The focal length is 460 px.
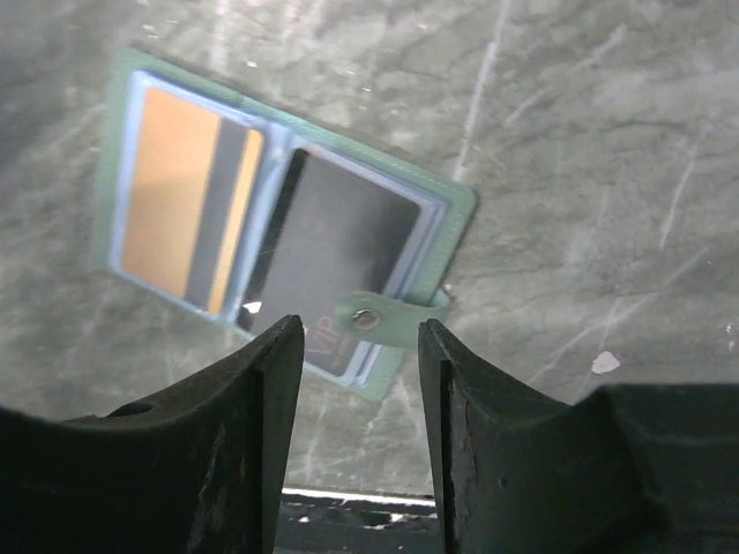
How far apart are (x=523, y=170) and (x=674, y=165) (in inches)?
1.95

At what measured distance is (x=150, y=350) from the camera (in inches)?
9.36

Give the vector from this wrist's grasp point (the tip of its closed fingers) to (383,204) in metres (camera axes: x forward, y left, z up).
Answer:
(0.033, -0.005, 0.044)

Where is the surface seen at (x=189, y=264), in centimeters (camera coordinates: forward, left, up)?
(21.5, 8.9, 0.4)

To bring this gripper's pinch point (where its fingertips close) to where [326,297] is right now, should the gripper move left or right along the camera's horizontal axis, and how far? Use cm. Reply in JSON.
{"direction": "left", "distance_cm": 2.0}

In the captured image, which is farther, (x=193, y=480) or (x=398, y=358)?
(x=398, y=358)

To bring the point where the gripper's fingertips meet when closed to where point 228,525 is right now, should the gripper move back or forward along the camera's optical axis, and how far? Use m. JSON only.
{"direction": "back", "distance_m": 0.069}

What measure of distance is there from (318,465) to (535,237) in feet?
0.516

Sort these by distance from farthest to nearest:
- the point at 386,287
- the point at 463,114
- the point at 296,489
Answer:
the point at 296,489 > the point at 386,287 > the point at 463,114

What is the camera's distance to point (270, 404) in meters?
0.113

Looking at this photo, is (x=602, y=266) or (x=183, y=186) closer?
(x=602, y=266)

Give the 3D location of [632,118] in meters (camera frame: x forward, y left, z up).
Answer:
(0.152, -0.086, 0.053)

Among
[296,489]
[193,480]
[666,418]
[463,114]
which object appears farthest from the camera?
[296,489]

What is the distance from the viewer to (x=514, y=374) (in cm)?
19.1

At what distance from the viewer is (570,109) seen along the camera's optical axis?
15.6 cm

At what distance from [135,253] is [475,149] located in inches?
6.58

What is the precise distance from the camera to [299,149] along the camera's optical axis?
0.184m

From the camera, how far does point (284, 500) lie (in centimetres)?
24.6

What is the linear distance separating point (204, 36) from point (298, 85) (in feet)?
0.144

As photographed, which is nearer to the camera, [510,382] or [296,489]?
[510,382]

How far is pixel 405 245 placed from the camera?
18.5 centimetres

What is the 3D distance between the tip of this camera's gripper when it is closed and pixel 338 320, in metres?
0.056

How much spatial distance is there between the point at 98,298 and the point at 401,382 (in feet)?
0.537

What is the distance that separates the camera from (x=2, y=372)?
273mm

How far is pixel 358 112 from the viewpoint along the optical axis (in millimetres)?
174

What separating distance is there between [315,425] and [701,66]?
0.695ft

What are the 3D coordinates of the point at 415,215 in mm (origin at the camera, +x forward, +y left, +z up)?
(181, -15, 23)
